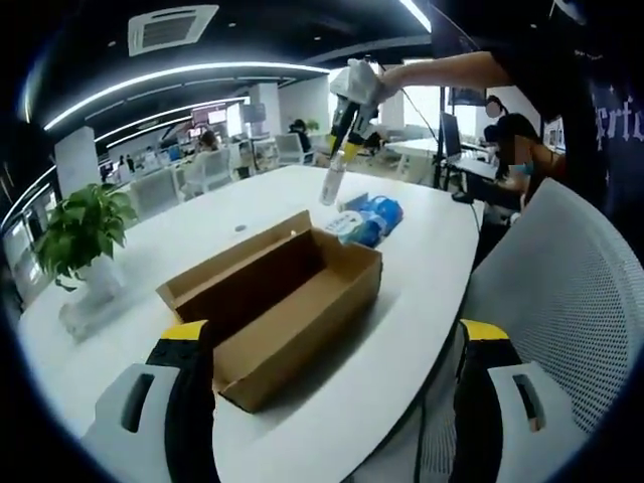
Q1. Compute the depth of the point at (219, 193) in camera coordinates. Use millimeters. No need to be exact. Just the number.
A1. 957

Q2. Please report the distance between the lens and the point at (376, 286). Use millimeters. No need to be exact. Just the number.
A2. 343

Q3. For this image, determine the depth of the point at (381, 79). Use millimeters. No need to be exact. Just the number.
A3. 307

